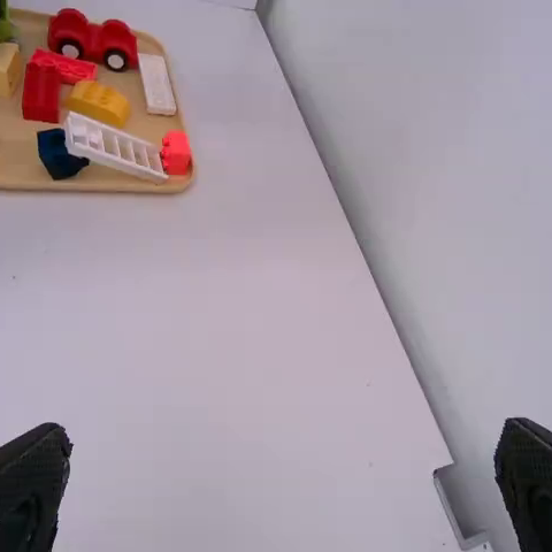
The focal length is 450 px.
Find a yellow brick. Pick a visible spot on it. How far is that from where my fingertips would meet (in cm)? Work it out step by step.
Where the fingertips would meet: pixel (286, 446), depth ≈ 9.5 cm
Yellow brick: pixel (1, 66), depth ≈ 43.0 cm
Ahead = object depth - fingertip depth = 43.0 - 9.5 = 33.5 cm
Right of the fingertips ≈ -27.2 cm
Down from the fingertips ≈ -24.2 cm
Total distance = √(ahead² + right² + down²) = √(33.5² + (-27.2)² + (-24.2)²) = 49.5 cm
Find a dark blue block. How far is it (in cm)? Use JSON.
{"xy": [63, 166], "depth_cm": 40.7}
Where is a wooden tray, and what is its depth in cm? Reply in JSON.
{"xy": [14, 167], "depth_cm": 41.2}
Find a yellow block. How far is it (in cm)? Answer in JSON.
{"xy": [96, 100], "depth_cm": 46.7}
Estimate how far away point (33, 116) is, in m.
0.446
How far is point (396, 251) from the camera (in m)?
0.507
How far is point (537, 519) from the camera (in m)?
0.082
